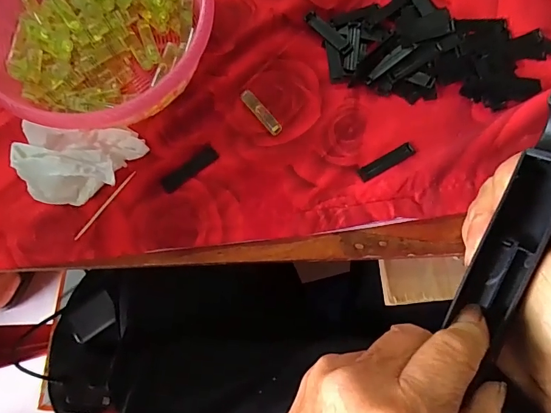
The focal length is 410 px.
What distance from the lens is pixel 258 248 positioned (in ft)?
0.972

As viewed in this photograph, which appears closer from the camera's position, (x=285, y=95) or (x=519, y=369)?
(x=519, y=369)

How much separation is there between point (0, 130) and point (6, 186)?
0.052 metres

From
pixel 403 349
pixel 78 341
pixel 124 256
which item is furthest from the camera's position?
pixel 78 341

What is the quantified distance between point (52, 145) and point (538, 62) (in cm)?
37.2

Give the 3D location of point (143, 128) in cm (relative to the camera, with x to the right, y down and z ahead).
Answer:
(-10.1, -6.0, 31.6)

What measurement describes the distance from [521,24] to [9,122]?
0.419m

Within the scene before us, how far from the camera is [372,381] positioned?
0.513 feet

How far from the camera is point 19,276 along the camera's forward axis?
0.759 meters

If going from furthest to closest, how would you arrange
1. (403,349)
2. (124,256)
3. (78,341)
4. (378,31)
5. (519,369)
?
(78,341) > (378,31) > (124,256) > (519,369) > (403,349)

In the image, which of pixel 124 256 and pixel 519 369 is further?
pixel 124 256

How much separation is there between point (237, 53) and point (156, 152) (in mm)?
101

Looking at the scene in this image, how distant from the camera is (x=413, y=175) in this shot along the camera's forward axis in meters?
0.292

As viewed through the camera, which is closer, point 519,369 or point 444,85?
point 519,369

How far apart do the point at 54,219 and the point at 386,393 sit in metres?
0.253

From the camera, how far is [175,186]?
0.306 meters

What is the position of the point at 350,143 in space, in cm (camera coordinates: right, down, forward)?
(5.7, -4.8, 31.0)

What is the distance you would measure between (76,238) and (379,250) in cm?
21.5

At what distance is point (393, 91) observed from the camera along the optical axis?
0.317 metres

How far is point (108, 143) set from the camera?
29.7 centimetres

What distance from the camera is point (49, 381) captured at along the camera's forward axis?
0.618m

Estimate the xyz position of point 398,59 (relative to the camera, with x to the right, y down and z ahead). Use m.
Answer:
(0.094, -0.113, 0.311)

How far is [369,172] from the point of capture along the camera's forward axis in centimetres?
30.2
